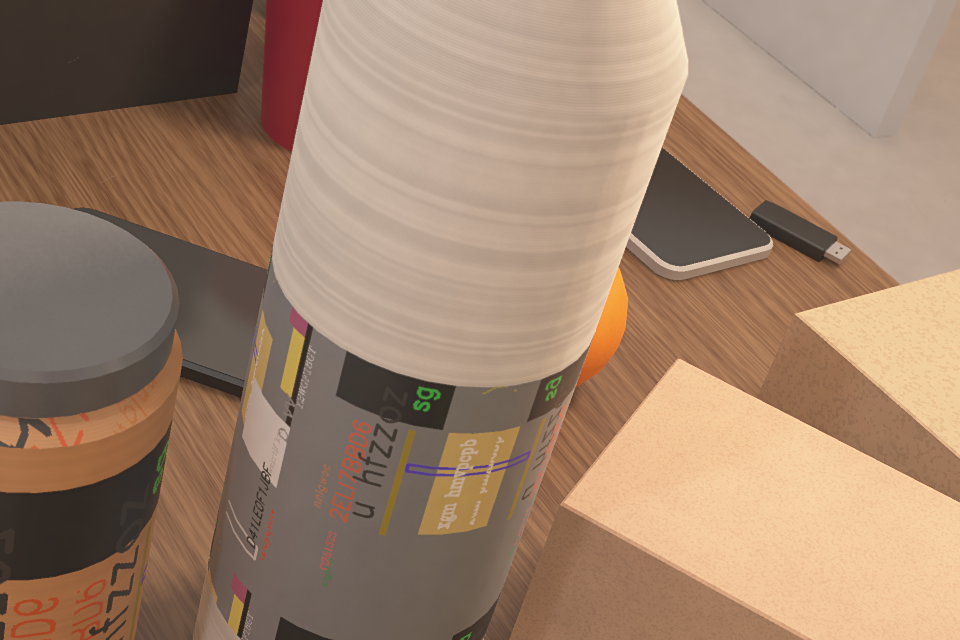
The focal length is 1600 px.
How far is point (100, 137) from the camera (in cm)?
72.4
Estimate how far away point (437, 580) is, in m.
0.433
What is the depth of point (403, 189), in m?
0.361
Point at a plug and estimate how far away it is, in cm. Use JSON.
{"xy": [799, 233], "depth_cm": 79.4}
